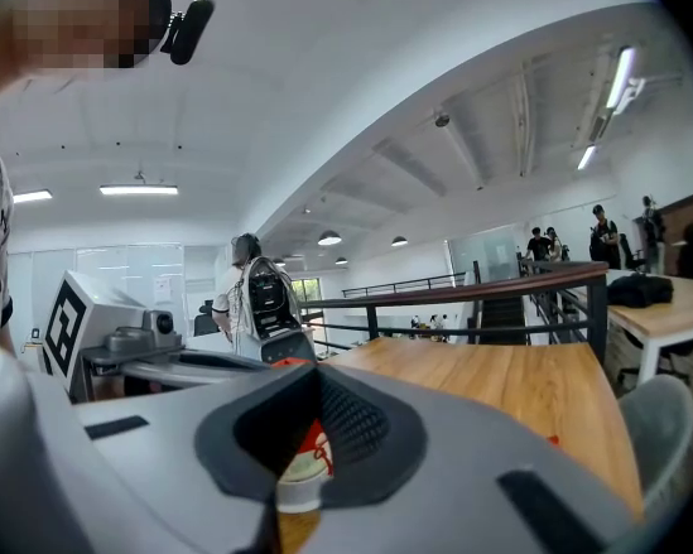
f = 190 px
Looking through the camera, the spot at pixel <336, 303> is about 157 centimeters away.
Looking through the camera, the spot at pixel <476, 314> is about 433 centimeters away.
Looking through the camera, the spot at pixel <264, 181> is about 228 centimeters away.
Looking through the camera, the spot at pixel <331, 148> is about 137 centimeters away.
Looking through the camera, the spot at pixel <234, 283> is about 93 centimeters away.
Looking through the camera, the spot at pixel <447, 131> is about 271 centimeters away.
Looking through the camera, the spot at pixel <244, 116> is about 183 centimeters away.
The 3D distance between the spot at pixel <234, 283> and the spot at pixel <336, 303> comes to 85 centimeters.
